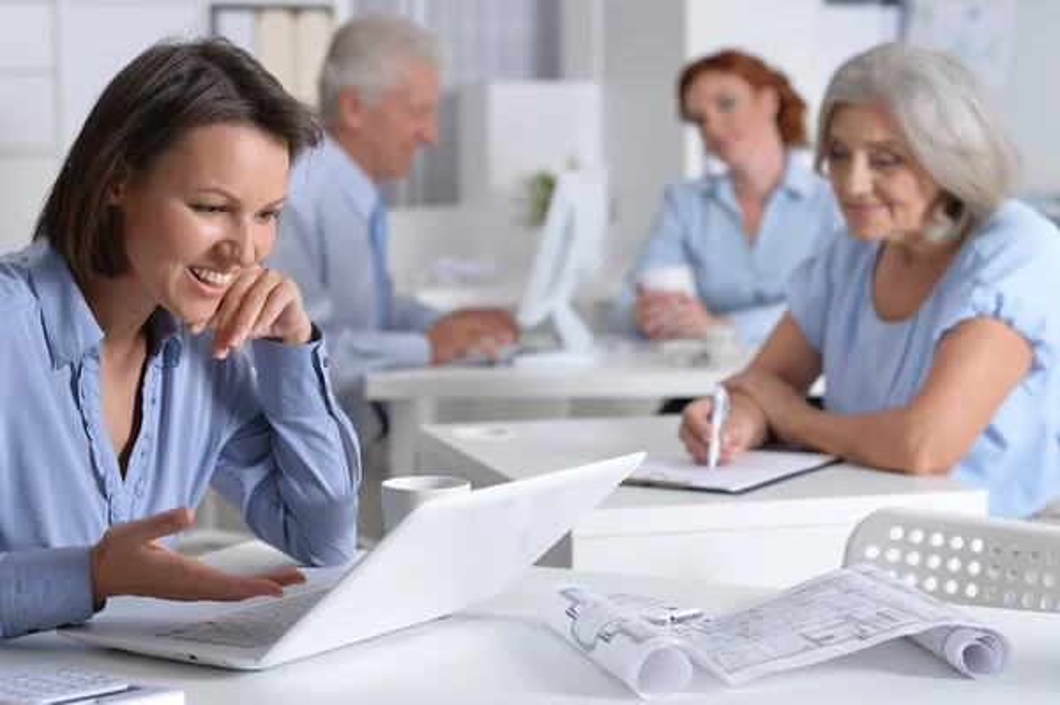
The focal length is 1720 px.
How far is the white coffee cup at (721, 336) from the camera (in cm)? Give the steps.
Edges: (704, 337), (738, 337)
Actual size ≈ 7.6 cm
Size in pixels = 738 − 704 = 34 px
Depth = focal length × actual size / size in pixels = 1720 × 7.6 / 34 = 384.5 cm
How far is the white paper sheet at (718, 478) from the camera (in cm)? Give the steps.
Edges: (625, 481), (838, 462)
Actual size ≈ 32.3 cm
Size in pixels = √((838 − 625)² + (481 − 462)²) = 214 px
Depth = focal length × actual size / size in pixels = 1720 × 32.3 / 214 = 259.6 cm
